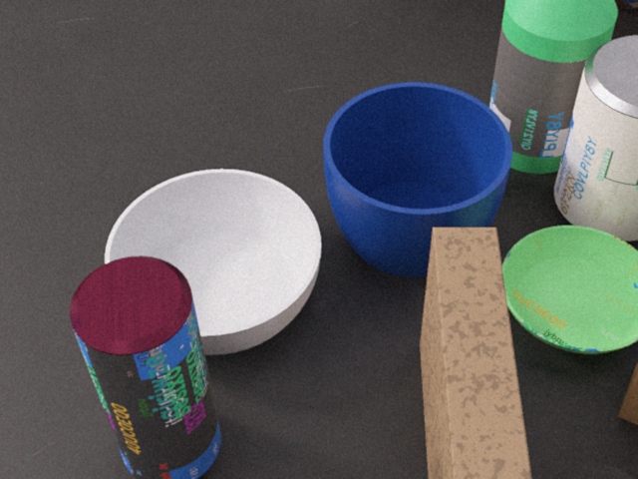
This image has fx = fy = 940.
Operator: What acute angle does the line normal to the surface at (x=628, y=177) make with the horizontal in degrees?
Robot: 0°
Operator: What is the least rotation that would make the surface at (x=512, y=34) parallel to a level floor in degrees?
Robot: 90°
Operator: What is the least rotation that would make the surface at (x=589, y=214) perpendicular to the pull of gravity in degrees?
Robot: 90°
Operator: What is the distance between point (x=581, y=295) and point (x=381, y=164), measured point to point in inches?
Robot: 6 inches
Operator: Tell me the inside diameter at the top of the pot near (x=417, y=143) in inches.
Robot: 4 inches
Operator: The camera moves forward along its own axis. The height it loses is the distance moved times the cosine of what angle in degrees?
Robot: 40°
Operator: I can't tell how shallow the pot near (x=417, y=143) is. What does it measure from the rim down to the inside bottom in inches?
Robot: 3 inches
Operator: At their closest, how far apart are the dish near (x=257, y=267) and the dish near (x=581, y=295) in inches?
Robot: 4 inches
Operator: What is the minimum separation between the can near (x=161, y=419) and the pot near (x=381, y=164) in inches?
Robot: 5 inches
